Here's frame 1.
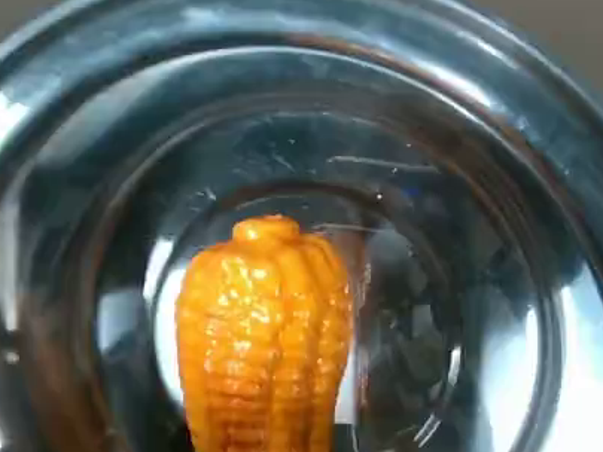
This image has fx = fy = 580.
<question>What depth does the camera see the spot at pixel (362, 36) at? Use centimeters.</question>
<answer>17.8</answer>
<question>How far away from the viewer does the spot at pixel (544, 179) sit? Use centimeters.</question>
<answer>19.4</answer>
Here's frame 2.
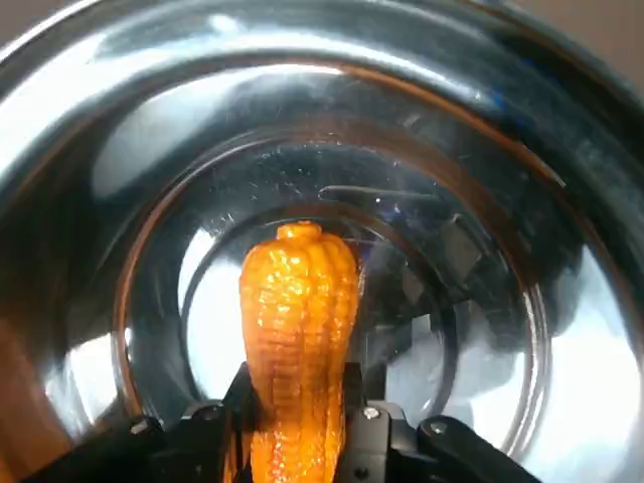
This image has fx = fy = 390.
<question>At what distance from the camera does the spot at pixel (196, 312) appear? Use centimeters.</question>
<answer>19.5</answer>
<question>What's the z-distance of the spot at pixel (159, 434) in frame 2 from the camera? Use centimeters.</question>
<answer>10.3</answer>
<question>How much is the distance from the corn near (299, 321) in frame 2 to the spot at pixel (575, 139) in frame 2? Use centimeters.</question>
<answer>10.3</answer>
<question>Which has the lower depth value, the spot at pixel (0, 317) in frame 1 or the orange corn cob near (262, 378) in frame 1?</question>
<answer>orange corn cob near (262, 378) in frame 1</answer>
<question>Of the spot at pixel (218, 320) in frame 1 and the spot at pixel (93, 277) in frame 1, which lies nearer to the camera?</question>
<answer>spot at pixel (218, 320) in frame 1</answer>
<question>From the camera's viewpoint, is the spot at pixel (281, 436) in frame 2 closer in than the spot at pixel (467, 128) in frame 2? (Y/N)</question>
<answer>Y</answer>
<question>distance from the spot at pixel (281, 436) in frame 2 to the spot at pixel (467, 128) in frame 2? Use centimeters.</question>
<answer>13.3</answer>
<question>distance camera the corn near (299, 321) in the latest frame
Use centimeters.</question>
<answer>11.7</answer>
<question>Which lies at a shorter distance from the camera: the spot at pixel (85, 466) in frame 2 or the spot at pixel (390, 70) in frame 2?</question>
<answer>spot at pixel (85, 466) in frame 2</answer>
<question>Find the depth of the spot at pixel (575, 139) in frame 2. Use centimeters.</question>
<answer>12.1</answer>
